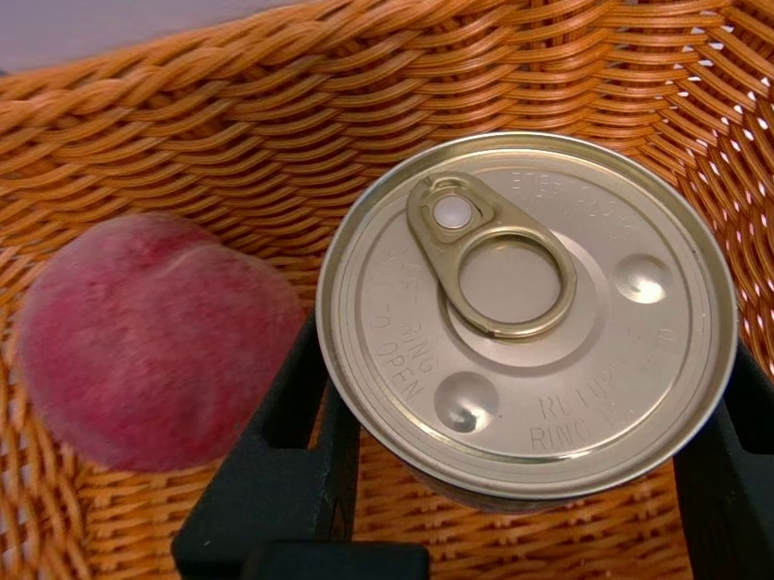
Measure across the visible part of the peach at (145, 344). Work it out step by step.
Real size ≈ 6.7 cm
Edge pixels: (83, 456), (207, 233)
Apparent size = sqrt((207 - 83)^2 + (456 - 233)^2) = 255 px
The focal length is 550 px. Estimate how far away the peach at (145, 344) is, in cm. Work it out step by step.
Distance from the camera = focal length * real size / apparent size = 550 * 6.7 / 255 = 14.5 cm
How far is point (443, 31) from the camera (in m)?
0.135
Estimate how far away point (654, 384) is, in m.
0.083
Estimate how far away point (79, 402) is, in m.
0.131
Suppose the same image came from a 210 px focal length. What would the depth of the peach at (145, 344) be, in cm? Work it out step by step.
Distance from the camera = focal length * real size / apparent size = 210 * 6.7 / 255 = 5.5 cm
